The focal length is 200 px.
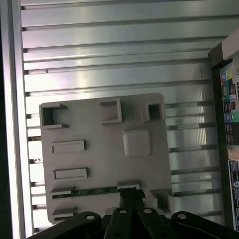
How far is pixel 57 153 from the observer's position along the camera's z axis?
0.34 m

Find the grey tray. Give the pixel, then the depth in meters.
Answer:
(105, 159), 0.340 meters

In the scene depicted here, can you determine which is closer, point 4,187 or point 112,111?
point 112,111

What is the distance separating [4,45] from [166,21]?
0.30 metres

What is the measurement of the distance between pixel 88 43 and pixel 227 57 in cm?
23.2

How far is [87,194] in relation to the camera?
1.055 ft

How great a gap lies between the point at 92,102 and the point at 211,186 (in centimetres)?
26.1

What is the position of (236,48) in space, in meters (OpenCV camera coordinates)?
(0.163, -0.099, 0.274)

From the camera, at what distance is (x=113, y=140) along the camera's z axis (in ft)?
1.12

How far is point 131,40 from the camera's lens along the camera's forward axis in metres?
0.36

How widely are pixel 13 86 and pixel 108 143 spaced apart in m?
0.20

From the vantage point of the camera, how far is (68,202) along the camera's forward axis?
13.12 inches

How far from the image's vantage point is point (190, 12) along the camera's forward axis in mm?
365

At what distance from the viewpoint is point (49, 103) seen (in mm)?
311

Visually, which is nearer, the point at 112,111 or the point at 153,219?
the point at 153,219

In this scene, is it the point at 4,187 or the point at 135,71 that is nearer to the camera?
the point at 135,71

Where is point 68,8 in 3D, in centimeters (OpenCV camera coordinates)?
(-9.3, -20.3, 36.1)

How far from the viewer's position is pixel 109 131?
34.2 cm
